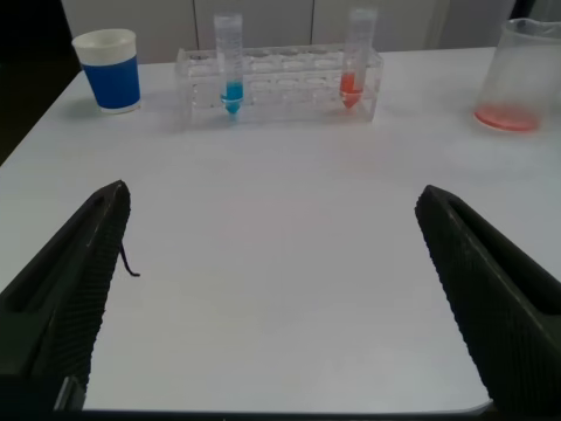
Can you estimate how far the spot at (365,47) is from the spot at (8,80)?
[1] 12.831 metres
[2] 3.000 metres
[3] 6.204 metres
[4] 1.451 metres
[2] 3.000 metres

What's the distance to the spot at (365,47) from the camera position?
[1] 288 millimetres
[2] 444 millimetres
[2] 444 millimetres

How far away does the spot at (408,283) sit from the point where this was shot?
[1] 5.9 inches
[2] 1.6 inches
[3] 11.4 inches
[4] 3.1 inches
[3] 11.4 inches

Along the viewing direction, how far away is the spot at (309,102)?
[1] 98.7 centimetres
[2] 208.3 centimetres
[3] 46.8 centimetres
[3] 46.8 centimetres

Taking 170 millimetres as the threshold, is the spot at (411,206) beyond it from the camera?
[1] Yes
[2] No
[1] Yes

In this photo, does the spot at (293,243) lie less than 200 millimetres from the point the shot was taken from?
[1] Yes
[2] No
[2] No

